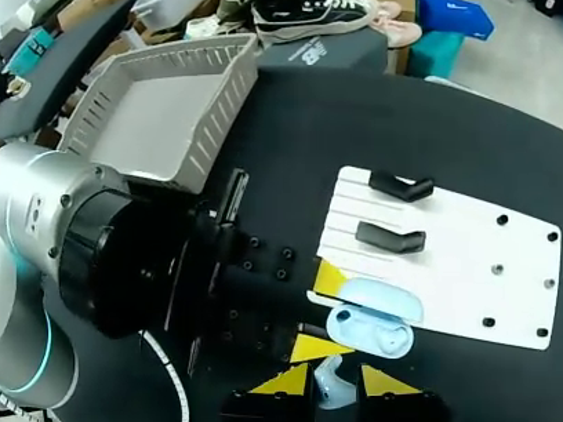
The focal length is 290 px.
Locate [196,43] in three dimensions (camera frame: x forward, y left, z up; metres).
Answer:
(0.405, 0.148, 0.274)

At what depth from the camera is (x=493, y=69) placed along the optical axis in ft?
3.954

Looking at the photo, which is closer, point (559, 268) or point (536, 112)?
point (559, 268)

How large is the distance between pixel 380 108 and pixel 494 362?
35.1cm

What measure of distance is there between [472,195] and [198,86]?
1.494 feet

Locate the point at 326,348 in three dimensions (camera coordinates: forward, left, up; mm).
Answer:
(148, -23, -76)

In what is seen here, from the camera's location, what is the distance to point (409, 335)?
0.133 m

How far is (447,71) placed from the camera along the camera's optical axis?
1086mm

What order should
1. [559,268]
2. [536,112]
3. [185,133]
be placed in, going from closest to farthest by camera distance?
[559,268]
[185,133]
[536,112]

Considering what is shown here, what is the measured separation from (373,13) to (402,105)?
395 millimetres

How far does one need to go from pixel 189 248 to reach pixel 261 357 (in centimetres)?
18.8

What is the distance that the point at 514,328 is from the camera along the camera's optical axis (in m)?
0.223

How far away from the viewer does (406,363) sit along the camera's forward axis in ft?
0.822

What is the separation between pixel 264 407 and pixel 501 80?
1.817 metres

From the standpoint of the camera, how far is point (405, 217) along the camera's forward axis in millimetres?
296

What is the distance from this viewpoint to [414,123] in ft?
1.125

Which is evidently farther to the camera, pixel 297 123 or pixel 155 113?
pixel 155 113

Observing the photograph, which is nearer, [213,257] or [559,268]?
[213,257]

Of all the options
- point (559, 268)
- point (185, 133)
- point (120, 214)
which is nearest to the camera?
point (120, 214)

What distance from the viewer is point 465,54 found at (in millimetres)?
1272

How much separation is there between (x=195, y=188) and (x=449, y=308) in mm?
330

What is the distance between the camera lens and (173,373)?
0.296 metres

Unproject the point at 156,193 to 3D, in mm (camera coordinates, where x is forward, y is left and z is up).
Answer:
(402, 184, 30)
